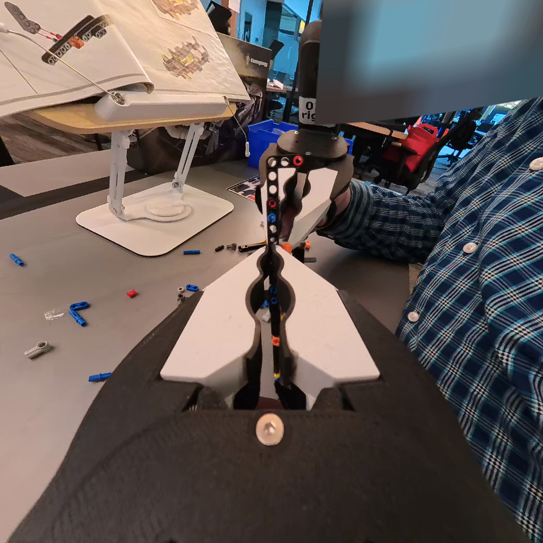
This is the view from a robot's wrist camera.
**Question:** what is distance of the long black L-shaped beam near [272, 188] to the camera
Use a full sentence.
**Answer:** The z-distance from the camera to the long black L-shaped beam near [272, 188] is 13.3 centimeters.

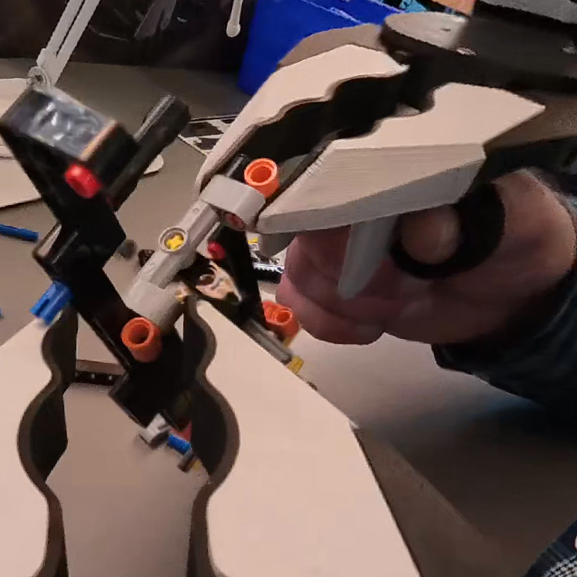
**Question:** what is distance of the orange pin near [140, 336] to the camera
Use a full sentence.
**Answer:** The z-distance from the camera to the orange pin near [140, 336] is 13.1 centimeters.

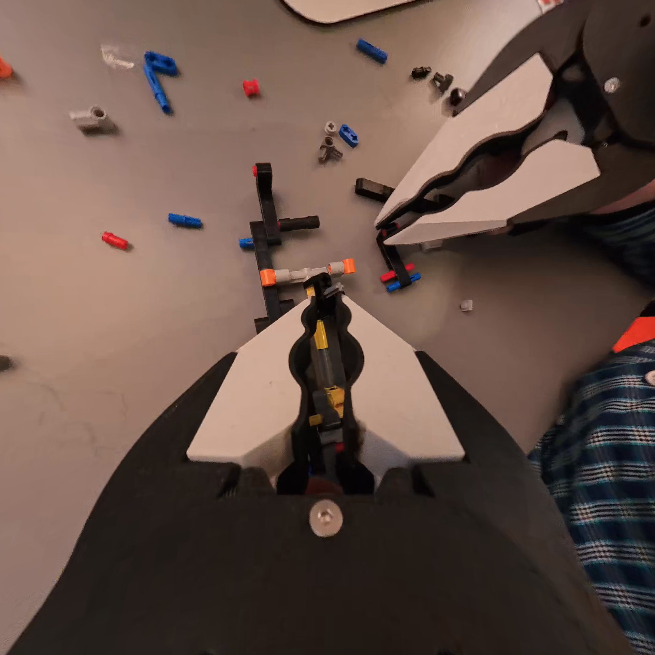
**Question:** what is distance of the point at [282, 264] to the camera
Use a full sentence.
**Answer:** The z-distance from the camera to the point at [282, 264] is 17.0 centimeters.

